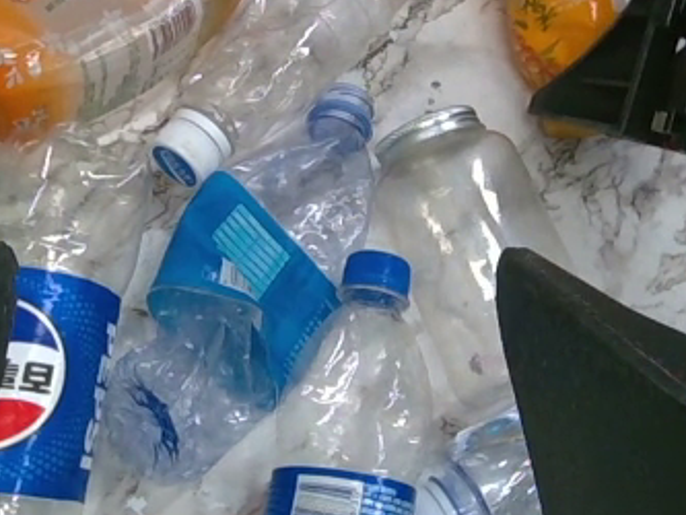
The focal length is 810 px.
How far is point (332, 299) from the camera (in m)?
0.362
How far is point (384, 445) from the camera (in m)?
0.306
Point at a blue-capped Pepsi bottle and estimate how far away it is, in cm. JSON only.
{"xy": [355, 427], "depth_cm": 31.1}
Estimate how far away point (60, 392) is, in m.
0.280
